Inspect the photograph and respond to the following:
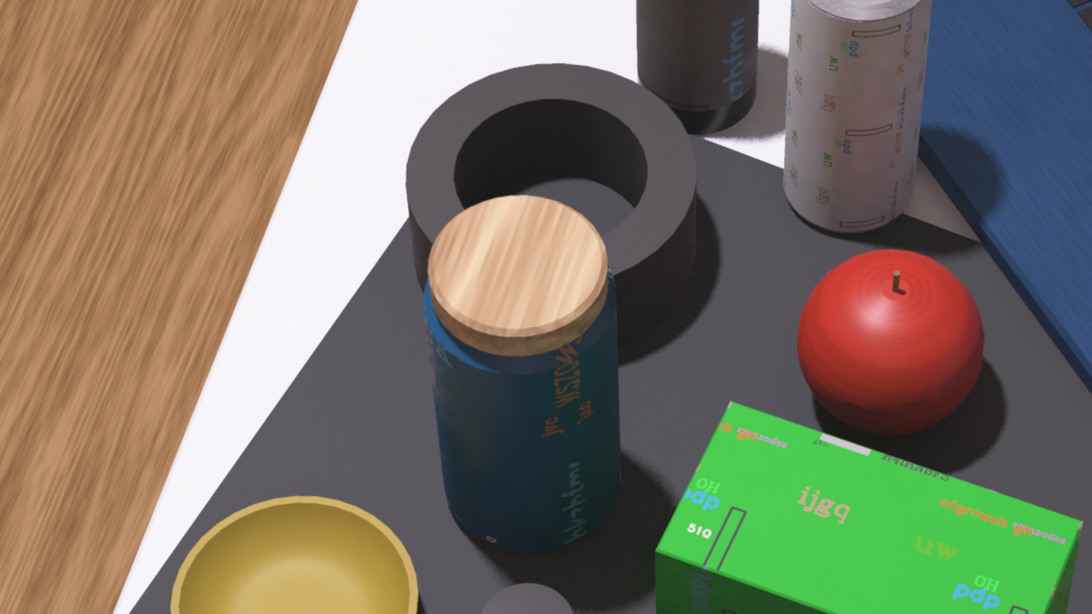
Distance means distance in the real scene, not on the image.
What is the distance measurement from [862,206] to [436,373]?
22.0 centimetres

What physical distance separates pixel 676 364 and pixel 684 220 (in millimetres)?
58

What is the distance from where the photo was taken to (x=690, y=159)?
1.188 metres

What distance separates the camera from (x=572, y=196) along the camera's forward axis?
1241mm

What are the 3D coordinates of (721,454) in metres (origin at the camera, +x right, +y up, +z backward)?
(0.061, -0.052, -1.063)

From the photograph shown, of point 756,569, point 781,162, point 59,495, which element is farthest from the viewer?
point 59,495

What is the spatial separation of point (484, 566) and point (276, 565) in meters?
0.077

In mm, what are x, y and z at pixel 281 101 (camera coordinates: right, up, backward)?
(-195, 152, -2239)

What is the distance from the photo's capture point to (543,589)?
0.966 metres

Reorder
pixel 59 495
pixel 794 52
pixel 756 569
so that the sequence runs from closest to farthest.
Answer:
pixel 756 569 < pixel 794 52 < pixel 59 495

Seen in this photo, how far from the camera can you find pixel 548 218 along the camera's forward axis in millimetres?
1057

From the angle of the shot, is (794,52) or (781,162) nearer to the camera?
(794,52)

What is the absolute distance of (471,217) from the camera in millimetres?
1059

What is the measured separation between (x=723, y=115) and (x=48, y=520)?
2.946 ft

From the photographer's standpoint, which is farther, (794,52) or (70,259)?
(70,259)

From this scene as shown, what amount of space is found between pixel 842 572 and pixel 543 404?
11.9 centimetres

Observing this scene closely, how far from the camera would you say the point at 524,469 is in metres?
1.088

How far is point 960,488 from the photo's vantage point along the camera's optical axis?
1.051 meters

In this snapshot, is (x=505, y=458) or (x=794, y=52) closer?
(x=505, y=458)

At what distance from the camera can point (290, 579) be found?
113.0 centimetres

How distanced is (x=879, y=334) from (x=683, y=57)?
0.166 meters

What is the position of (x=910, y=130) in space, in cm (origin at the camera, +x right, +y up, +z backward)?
(14.2, 6.9, -118.5)

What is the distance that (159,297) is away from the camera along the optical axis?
2.133m
